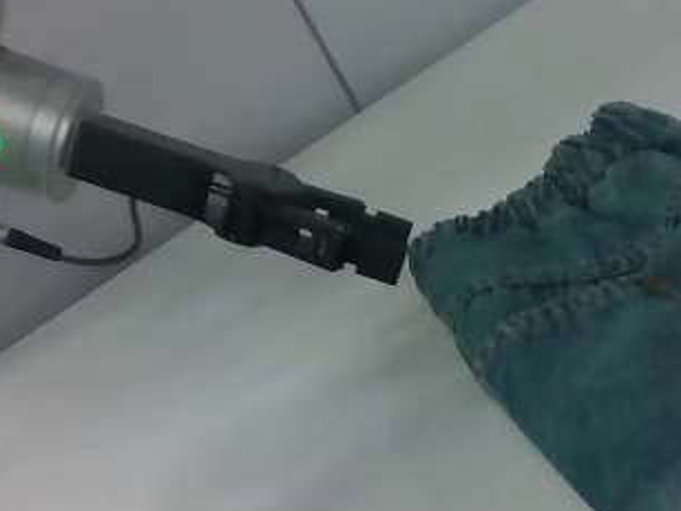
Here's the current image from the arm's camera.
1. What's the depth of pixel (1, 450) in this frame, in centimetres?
Approx. 74.5 cm
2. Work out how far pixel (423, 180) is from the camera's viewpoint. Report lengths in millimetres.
Approx. 756 mm
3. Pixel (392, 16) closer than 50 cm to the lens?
No
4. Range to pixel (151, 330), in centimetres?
Approx. 77.9 cm
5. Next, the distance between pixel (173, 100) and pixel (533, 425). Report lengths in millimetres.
Approx. 460 mm
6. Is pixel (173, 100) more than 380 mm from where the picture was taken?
Yes
